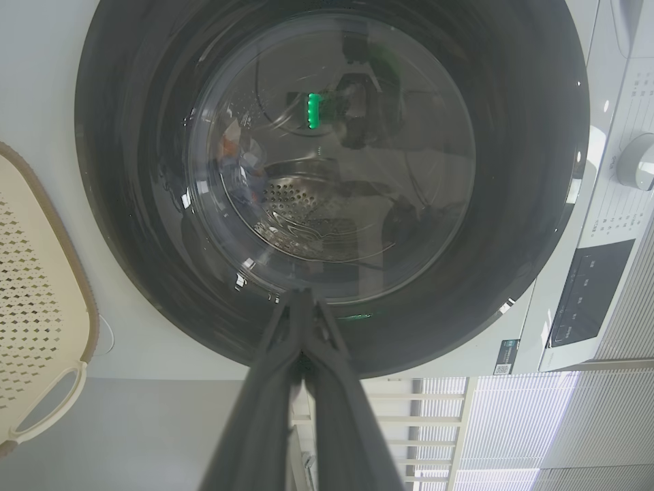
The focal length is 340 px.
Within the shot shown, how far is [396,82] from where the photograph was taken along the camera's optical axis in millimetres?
307

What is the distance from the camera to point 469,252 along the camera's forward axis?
1.155ft

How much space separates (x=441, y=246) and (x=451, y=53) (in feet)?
0.605

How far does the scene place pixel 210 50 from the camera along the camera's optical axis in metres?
0.281

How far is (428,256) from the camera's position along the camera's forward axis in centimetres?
36.7

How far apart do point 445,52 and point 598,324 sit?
39.9cm

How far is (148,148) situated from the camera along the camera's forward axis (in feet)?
0.995

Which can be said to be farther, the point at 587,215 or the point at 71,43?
the point at 587,215

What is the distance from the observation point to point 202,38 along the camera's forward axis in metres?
0.270

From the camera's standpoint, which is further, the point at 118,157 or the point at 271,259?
the point at 271,259

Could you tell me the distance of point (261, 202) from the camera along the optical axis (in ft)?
1.191

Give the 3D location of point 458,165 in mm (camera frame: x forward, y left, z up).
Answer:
(334, -131, 79)

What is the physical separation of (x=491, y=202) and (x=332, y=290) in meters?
0.193

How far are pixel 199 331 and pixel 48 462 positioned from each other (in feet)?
1.205

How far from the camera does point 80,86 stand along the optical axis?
0.273m

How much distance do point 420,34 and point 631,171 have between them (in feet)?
0.829

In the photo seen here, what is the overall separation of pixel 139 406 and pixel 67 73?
686 millimetres

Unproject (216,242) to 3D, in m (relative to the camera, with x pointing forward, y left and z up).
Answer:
(0.375, 0.128, 0.003)

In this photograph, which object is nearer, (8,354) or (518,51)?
(518,51)

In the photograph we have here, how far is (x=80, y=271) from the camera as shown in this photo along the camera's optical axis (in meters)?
0.390

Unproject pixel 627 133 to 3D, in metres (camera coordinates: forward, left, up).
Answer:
(0.322, -0.292, 0.109)
